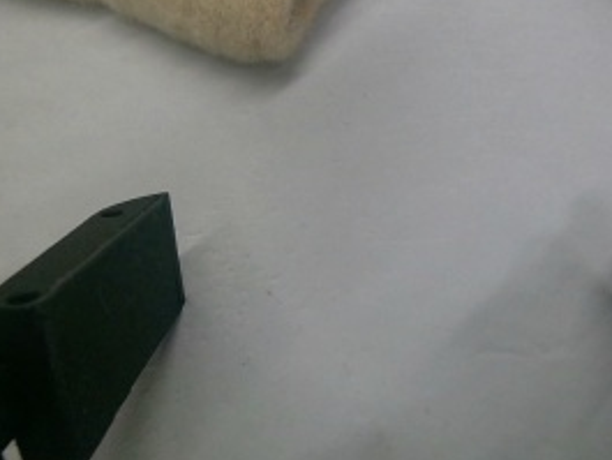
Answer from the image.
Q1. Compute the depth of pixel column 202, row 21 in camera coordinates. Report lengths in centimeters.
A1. About 11.6 centimeters from the camera.

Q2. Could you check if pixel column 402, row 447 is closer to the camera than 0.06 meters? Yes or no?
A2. No

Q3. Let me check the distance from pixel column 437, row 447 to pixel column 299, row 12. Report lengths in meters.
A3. That's roughly 0.097 meters.

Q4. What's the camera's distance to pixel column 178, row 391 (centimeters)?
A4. Its depth is about 9.4 centimeters.

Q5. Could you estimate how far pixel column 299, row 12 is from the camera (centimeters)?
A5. Maybe 11.6 centimeters.

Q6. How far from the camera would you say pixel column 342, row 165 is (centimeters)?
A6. Estimated at 11.3 centimeters.

